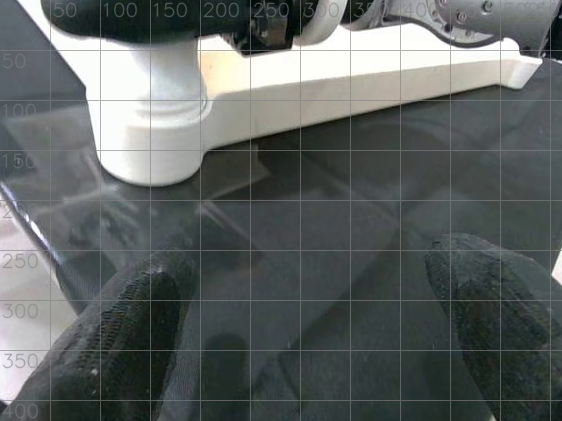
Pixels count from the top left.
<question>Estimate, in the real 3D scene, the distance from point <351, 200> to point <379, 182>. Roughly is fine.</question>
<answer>Around 3 cm, point to point.</answer>
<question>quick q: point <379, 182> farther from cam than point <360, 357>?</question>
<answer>yes</answer>
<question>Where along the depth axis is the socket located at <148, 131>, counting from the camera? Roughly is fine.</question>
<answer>About 17 cm from the camera.</answer>
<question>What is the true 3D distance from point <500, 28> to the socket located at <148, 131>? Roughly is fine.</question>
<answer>My estimate is 18 cm.</answer>
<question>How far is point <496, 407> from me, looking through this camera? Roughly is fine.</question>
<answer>Maybe 7 cm.</answer>
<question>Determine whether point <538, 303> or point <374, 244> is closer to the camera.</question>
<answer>It looks like point <538, 303> is nearer.</answer>
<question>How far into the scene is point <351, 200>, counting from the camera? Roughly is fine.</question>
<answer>22 cm or so.</answer>
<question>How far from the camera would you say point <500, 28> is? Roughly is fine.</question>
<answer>19 cm or so.</answer>
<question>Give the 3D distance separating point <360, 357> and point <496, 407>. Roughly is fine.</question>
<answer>Estimated: 8 cm.</answer>
